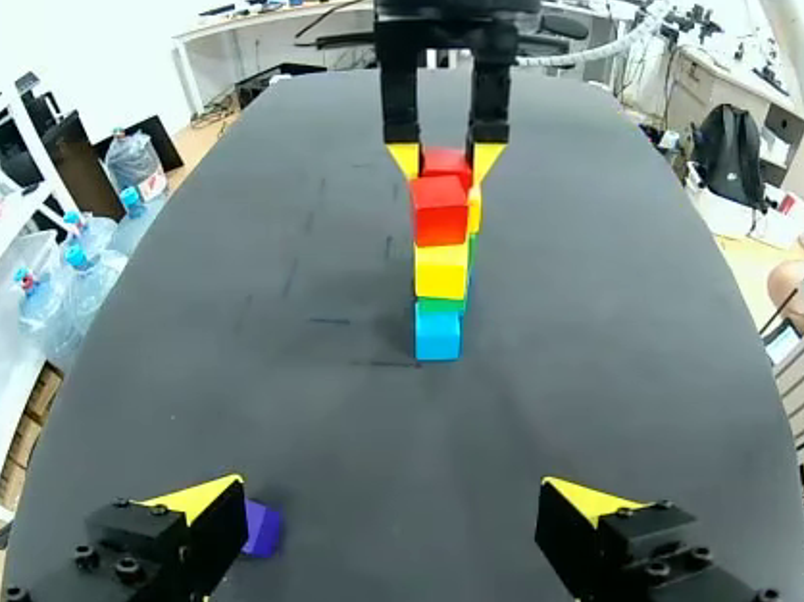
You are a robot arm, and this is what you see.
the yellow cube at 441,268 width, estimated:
3cm.
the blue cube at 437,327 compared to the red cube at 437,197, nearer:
The red cube.
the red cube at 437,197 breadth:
3cm.
